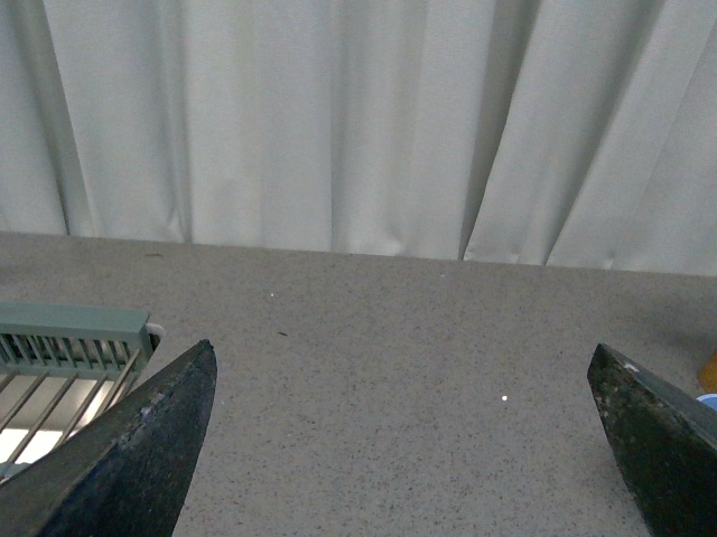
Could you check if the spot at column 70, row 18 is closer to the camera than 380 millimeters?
No.
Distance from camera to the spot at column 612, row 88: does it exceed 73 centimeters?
No.
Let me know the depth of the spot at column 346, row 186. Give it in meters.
~0.604 meters.
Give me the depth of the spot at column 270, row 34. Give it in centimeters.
~49.3 centimeters.
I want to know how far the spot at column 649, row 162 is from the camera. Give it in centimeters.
~55.5 centimeters.
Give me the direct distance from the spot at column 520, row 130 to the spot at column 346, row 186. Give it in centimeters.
~22.8 centimeters.
